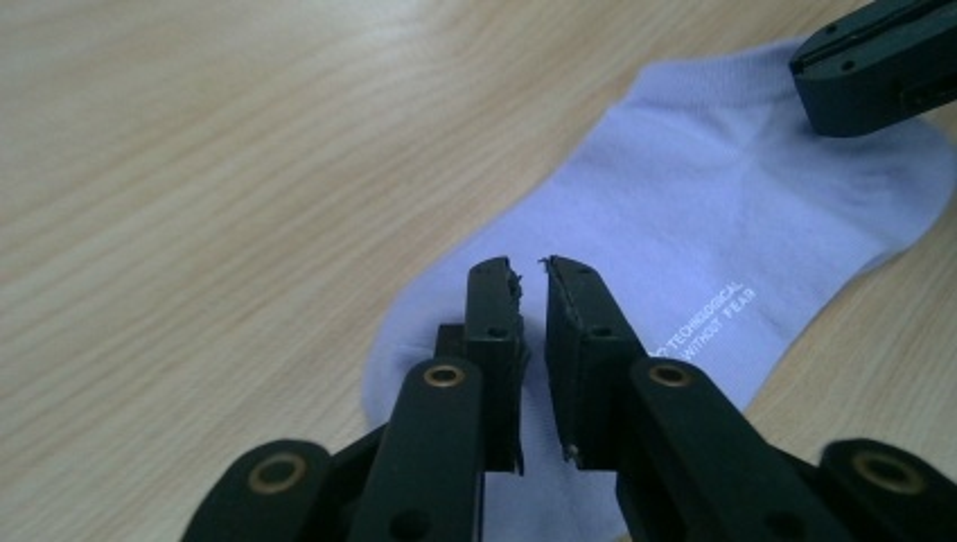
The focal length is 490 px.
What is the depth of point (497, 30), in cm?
19.3
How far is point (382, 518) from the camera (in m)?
0.048
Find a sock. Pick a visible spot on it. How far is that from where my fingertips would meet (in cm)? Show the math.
Where the fingertips would meet: at (520, 303), depth ≈ 11.4 cm
Sock: at (725, 211), depth ≈ 15.0 cm
Forward = object depth - fingertip depth = 15.0 - 11.4 = 3.6 cm
Right of the fingertips ≈ 6.6 cm
Down from the fingertips ≈ -2.6 cm
Distance = √(forward² + right² + down²) = √(3.6² + 6.6² + (-2.6)²) = 8.0 cm
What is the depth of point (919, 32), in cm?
11.6
